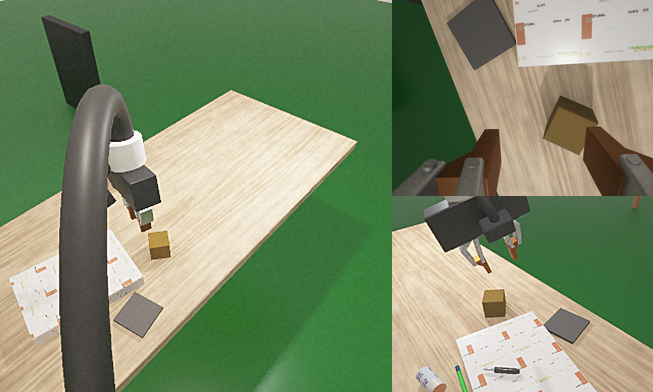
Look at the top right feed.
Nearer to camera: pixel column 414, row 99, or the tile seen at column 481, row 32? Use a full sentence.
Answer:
In this photo, of pixel column 414, row 99 and the tile seen at column 481, row 32, the one closer to the camera is the tile seen at column 481, row 32.
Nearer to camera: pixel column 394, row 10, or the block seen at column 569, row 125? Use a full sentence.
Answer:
In this photo, of pixel column 394, row 10 and the block seen at column 569, row 125, the one closer to the camera is the block seen at column 569, row 125.
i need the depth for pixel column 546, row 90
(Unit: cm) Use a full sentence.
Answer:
Looking through the camera, pixel column 546, row 90 is about 22.3 cm away.
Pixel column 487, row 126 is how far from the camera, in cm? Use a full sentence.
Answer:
Pixel column 487, row 126 lies at roughly 26.3 cm from the camera.
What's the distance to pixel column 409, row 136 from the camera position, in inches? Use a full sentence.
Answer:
The distance from the camera to pixel column 409, row 136 is 47.9 in.
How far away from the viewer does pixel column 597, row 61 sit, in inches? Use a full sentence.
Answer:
The z-distance from the camera to pixel column 597, row 61 is 6.7 in.
